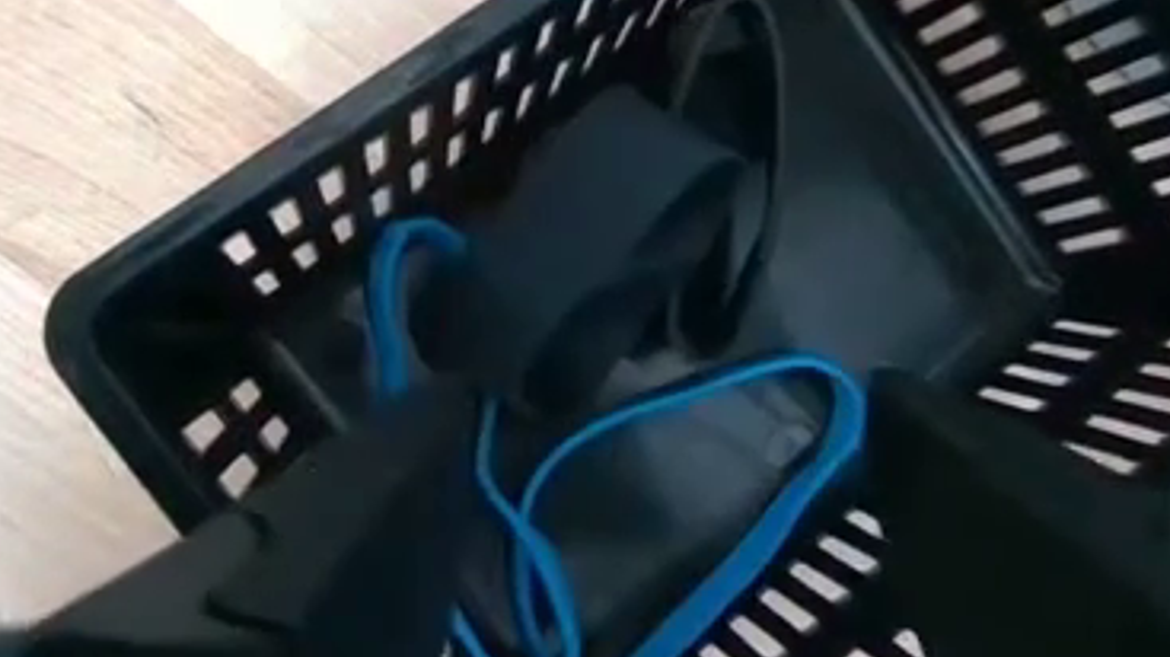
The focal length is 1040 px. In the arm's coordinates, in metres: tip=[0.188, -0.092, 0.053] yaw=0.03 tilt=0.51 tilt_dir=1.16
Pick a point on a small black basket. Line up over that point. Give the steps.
Small black basket: pixel (1072, 243)
Going straight down, the gripper lands at: (581, 396)
Error right in the picture ≈ 0.098 m
Error up in the picture ≈ 0.027 m
Picture right, in the arm's axes = (cos(yaw), sin(yaw)) = (cos(0.03), sin(0.03)) = (1.000, 0.030)
Picture up, in the arm's axes = (-sin(yaw), cos(yaw)) = (-0.030, 1.000)
Move = error right × picture right + error up × picture up = 0.098 × (1.000, 0.030) + 0.027 × (-0.030, 1.000) = (0.097, 0.030) m
New position = tip + move = (0.188, -0.092) + (0.097, 0.030) = (0.285, -0.062) m
Length of the move = √(0.097² + 0.030²) = 0.102 m
Lined up before moving (within 0.02 m)? 0.102 ≥ 0.02, so no
